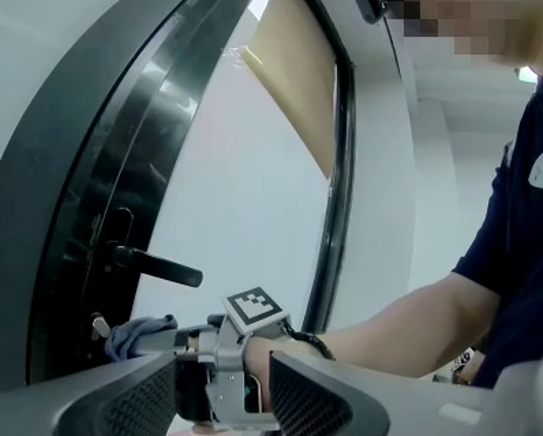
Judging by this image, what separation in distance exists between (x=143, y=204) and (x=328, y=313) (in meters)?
0.81

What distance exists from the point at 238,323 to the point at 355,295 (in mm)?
764

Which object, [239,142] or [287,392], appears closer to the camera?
[287,392]

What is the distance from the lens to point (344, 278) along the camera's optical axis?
2.868 ft

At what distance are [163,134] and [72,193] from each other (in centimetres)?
16.1

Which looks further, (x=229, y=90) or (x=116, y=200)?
(x=229, y=90)

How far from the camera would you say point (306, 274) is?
0.71 m

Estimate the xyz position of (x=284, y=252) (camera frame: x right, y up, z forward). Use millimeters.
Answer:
(38, -94, 577)

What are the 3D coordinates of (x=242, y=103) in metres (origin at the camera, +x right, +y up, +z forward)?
(-0.054, 0.253, 0.437)

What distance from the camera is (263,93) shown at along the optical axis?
1.654 ft

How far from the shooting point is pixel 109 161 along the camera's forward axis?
177 millimetres

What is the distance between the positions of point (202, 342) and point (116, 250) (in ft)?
0.46

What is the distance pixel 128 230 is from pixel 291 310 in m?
0.56

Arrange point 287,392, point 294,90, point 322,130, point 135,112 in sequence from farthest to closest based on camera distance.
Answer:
point 322,130, point 294,90, point 135,112, point 287,392

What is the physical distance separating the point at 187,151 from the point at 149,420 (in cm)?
34.5

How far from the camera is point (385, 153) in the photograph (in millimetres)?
1011

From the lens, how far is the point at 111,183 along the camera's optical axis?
178mm

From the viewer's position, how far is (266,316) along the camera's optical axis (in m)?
0.22

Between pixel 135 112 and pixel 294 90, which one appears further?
pixel 294 90

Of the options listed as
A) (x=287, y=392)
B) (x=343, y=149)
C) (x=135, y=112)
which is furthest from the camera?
(x=343, y=149)

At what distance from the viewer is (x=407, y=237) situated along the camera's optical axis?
836 mm

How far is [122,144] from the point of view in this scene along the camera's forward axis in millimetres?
189

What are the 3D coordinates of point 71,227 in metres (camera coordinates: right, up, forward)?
(-0.187, 0.000, 0.139)
